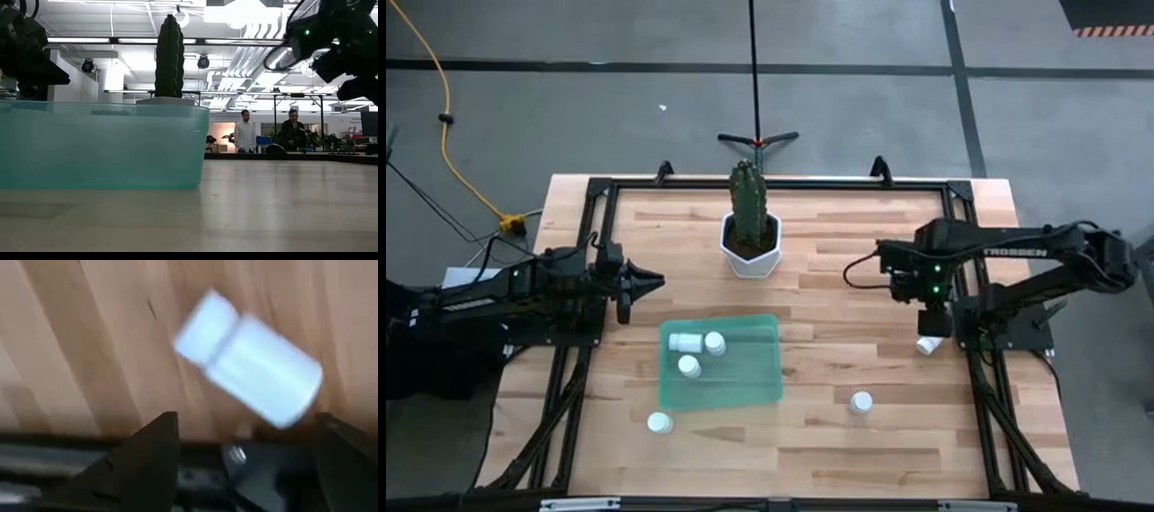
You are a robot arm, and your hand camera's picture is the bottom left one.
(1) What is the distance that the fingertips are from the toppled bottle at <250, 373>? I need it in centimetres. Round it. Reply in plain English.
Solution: Distance from the claw tips to the toppled bottle at <250, 373> is estimated at 6 centimeters.
